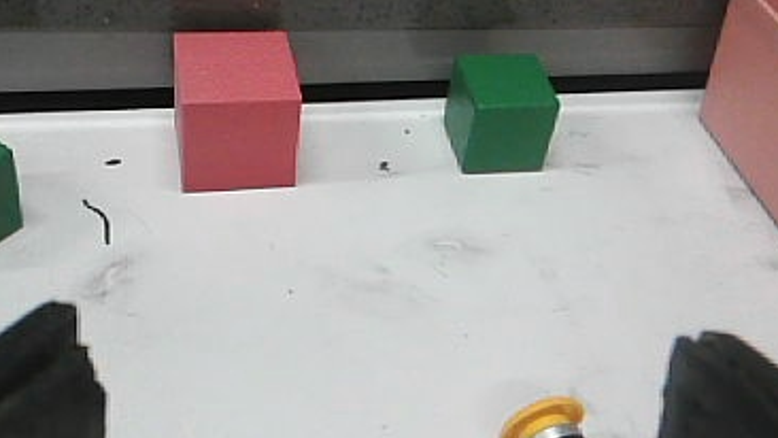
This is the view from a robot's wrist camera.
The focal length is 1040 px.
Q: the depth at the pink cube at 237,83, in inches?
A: That's 20.6 in.
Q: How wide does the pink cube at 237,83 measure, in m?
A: It measures about 0.060 m.
